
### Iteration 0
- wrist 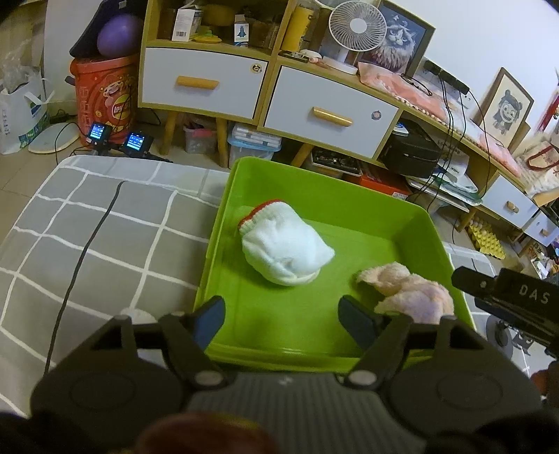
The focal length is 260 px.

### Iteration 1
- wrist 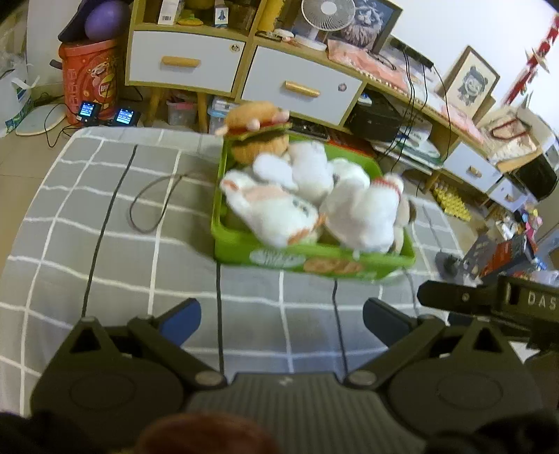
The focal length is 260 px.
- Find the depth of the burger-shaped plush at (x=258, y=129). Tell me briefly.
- Somewhere near 0.260 m.
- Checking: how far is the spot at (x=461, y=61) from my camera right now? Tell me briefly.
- Somewhere near 0.819 m.
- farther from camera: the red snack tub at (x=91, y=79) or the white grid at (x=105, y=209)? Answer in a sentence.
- My answer is the red snack tub.
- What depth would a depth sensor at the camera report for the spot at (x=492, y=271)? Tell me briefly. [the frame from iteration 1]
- Close to 0.970 m.
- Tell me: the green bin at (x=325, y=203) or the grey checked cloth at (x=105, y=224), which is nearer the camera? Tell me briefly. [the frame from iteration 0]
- The grey checked cloth, by the look of it.
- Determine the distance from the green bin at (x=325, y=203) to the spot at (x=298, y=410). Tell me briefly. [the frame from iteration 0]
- Estimated: 0.279 m.
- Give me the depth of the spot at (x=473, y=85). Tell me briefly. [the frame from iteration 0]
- Roughly 0.758 m from the viewpoint.
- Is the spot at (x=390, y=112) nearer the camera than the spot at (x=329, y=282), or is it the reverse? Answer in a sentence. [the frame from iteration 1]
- The spot at (x=329, y=282) is closer.
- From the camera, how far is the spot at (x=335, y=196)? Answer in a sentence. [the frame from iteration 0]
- I'd estimate 0.305 m.
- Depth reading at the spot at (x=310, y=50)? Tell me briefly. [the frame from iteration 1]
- About 0.709 m.
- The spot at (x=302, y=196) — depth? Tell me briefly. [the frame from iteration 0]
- Approximately 0.304 m.
